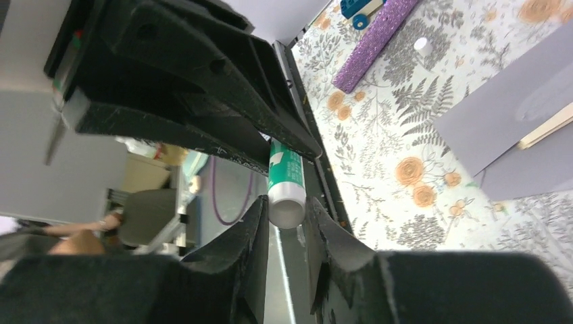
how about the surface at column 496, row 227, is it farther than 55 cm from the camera No
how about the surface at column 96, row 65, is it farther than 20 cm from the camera No
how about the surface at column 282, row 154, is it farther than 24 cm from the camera No
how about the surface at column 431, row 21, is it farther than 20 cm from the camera Yes
